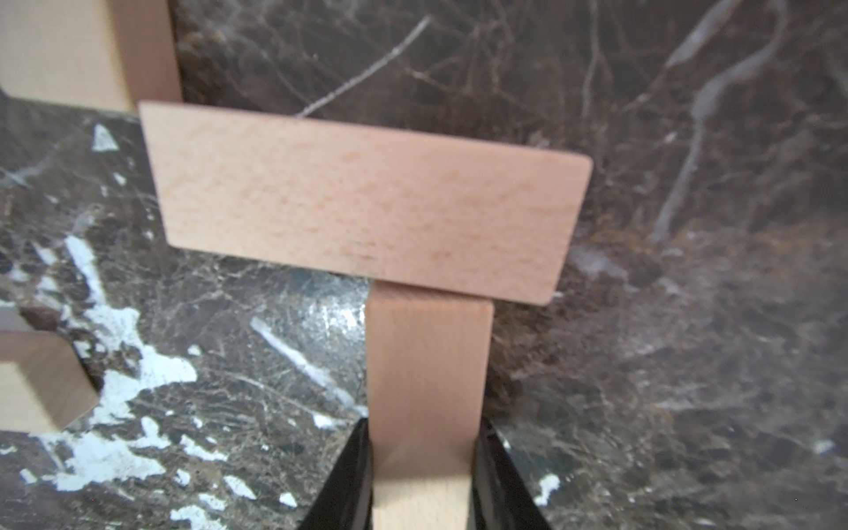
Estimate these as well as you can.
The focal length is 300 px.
I need the width of the plank at (416, 208). I need it in mm.
=> ~30 millimetres
What's the length of the vector from the block at (428, 330) to the plank at (416, 208) (mm)?
=> ~26 millimetres
Tell me the actual length of the plank at (416, 208). I need it in mm.
=> ~89 millimetres
